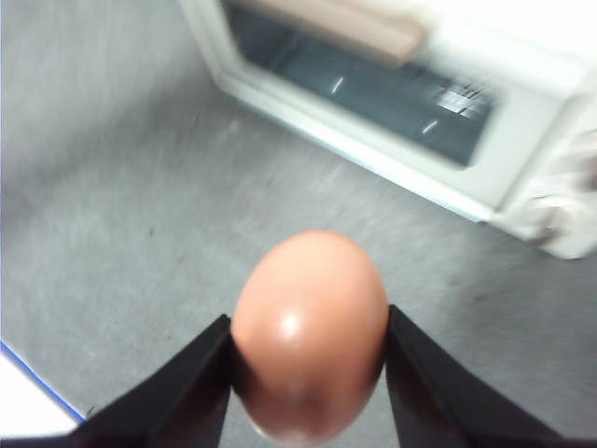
Question: The egg at pixel <310, 334>: less than 2 inches from camera? (yes/no)
Answer: No.

Question: How far into the scene is the spot at pixel <291, 351>, counting from the camera?
Answer: 3.8 inches.

Question: Is the spot at pixel <132, 147> less than 32 inches from the camera? (yes/no)
Answer: Yes.

Question: Need depth of the spot at pixel <174, 130> from the camera.
Answer: 18.0 inches.

Question: Is the spot at pixel <527, 285> nearer to the camera than the spot at pixel <100, 55>, or the other way round?
Answer: The spot at pixel <527, 285>.

Question: depth of the spot at pixel <512, 23>
Answer: 7.7 inches.

